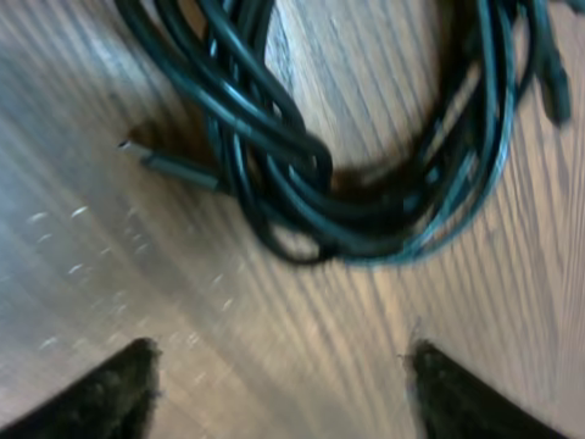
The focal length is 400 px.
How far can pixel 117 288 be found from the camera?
131 mm

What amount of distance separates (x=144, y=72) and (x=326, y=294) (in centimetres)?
11.5

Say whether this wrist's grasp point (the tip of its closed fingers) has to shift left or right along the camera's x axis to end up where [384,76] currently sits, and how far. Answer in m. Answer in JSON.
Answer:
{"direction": "right", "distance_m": 0.034}

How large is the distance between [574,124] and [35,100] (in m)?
0.231

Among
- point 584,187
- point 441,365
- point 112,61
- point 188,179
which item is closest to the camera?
point 441,365

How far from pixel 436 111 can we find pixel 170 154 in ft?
0.339

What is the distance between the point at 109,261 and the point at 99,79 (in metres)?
0.056

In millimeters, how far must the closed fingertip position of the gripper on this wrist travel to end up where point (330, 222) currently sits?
52

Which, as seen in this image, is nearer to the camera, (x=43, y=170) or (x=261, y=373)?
(x=43, y=170)

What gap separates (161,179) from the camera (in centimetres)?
12.1

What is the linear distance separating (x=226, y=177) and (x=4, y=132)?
58 mm

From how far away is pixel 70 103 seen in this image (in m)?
0.101

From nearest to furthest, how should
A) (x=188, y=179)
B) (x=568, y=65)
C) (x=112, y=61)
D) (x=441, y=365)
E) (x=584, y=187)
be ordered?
(x=441, y=365) → (x=112, y=61) → (x=188, y=179) → (x=568, y=65) → (x=584, y=187)

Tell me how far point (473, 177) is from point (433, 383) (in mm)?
94

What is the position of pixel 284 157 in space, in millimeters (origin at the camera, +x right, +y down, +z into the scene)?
(-2, -18, 114)

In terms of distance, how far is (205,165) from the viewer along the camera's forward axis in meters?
0.123

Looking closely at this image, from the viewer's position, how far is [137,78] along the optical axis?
0.347 feet

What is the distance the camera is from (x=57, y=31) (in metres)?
0.094

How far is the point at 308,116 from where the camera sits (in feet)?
0.436

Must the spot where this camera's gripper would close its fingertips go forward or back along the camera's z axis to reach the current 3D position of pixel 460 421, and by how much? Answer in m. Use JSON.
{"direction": "back", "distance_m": 0.024}

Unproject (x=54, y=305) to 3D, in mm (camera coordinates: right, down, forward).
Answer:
(-76, 27, 124)

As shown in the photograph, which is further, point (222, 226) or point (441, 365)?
point (222, 226)

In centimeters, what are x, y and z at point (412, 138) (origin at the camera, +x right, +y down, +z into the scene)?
(4.7, -3.2, 15.7)

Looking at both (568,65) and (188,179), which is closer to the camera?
(188,179)

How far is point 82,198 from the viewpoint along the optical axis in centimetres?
11.3

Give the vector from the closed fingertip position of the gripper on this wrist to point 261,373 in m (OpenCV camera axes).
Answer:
(-0.012, 0.037, 0.086)

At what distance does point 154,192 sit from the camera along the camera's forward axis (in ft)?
0.399
